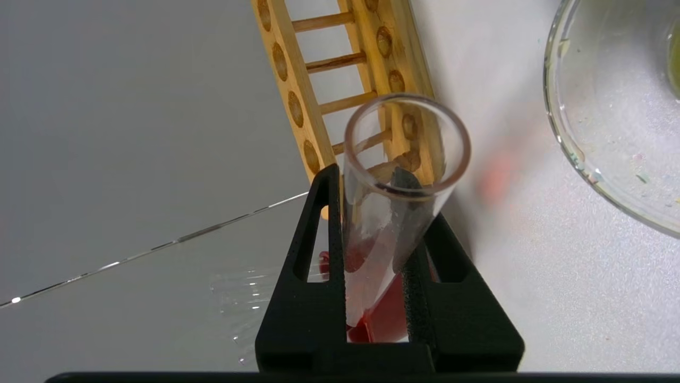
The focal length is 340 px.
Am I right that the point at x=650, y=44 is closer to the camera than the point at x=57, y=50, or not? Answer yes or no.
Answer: yes
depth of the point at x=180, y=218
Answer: 37.5 cm
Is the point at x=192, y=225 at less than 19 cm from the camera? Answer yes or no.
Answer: no
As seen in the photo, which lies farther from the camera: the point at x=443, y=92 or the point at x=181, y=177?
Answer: the point at x=181, y=177
